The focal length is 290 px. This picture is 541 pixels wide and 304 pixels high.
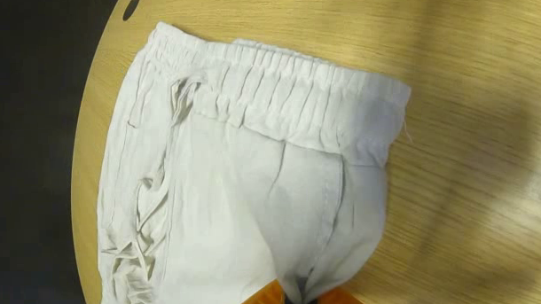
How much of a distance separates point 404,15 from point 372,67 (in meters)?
0.039

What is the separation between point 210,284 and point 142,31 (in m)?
0.342

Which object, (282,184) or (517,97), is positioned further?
(282,184)

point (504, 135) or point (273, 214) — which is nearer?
point (504, 135)

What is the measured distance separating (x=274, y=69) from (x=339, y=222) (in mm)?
103

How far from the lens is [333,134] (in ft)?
0.446

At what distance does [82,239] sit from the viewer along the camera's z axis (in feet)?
1.570

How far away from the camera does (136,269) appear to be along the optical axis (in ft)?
0.856

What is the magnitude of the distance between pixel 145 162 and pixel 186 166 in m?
0.075

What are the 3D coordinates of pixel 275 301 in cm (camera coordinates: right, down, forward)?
(0.1, 7.5, 10.9)

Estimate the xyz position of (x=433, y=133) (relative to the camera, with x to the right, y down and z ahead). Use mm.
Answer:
(73, -10, 113)

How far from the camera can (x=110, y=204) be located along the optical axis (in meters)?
0.313

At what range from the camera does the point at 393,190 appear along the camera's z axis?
0.123 meters

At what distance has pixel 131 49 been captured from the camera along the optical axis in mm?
329

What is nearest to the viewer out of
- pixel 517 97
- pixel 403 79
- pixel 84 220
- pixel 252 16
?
pixel 517 97

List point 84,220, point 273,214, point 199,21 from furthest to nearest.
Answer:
point 84,220 > point 199,21 > point 273,214

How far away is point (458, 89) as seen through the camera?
105 millimetres

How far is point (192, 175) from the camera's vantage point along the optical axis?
19.9cm

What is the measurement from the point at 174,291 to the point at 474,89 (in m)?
0.274

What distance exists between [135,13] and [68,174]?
416 millimetres

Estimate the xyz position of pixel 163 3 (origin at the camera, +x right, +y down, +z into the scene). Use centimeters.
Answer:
(-13.8, -20.9, 29.3)

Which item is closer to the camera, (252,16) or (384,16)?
(384,16)

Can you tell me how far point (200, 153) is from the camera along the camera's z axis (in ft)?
0.641
